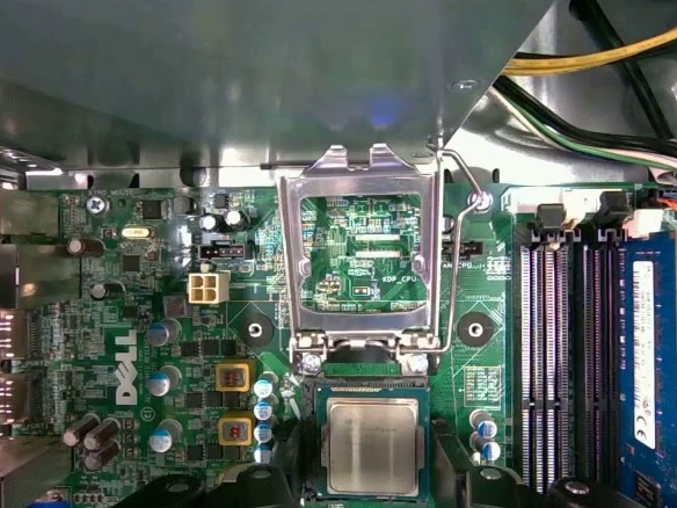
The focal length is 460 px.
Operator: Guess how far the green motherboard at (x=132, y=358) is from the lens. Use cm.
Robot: The camera is 16.2 cm from the green motherboard at (x=132, y=358).
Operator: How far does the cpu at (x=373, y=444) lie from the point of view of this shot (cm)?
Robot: That's 15.1 cm.
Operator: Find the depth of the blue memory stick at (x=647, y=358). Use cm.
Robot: Depth: 13.2 cm.
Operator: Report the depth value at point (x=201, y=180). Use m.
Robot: That's 0.167 m.
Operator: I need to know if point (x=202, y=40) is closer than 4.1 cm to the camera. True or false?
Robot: false
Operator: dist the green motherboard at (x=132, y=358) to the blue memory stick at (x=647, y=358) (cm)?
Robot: I get 16.6 cm.
